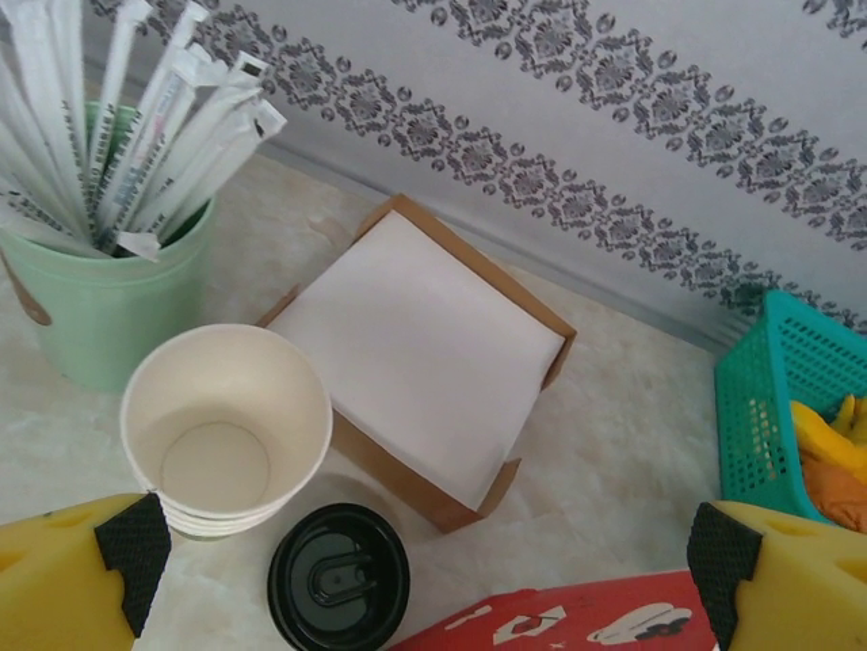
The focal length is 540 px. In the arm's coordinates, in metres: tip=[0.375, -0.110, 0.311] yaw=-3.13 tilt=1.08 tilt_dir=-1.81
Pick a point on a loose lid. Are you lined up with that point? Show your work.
Loose lid: pixel (339, 577)
Where the gripper would land if lowered straight down: (222, 627)
Gap right in the image ≈ 0.064 m
Gap up in the image ≈ 0.030 m
Image right, in the arm's axes = (cos(yaw), sin(yaw)) = (cos(-3.13), sin(-3.13)) = (-1.000, -0.012)
Image up, in the arm's axes = (-sin(yaw), cos(yaw)) = (0.012, -1.000)
Move = gap right * image right + gap up * image up = 0.064 * (-1.000, -0.012) + 0.030 * (0.012, -1.000) = (-0.064, -0.031) m
New position = tip + move = (0.375, -0.110) + (-0.064, -0.031) = (0.311, -0.141) m
Length of the move = sqrt((-0.064)^2 + (-0.031)^2) = 0.071 m
Lined up (within 0.02 m)? 0.071 >= 0.02, so no
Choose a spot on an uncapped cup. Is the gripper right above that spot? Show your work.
Uncapped cup: pixel (224, 427)
Where the gripper would land if lowered straight down: (222, 627)
Gap right in the image ≈ -0.026 m
Gap up in the image ≈ 0.104 m
Image right, in the arm's axes = (cos(yaw), sin(yaw)) = (cos(-3.13), sin(-3.13)) = (-1.000, -0.012)
Image up, in the arm's axes = (-sin(yaw), cos(yaw)) = (0.012, -1.000)
Move = gap right * image right + gap up * image up = -0.026 * (-1.000, -0.012) + 0.104 * (0.012, -1.000) = (0.027, -0.104) m
New position = tip + move = (0.375, -0.110) + (0.027, -0.104) = (0.402, -0.214) m
Length of the move = sqrt(0.027^2 + (-0.104)^2) = 0.107 m
Lined up (within 0.02 m)? 0.107 >= 0.02, so no
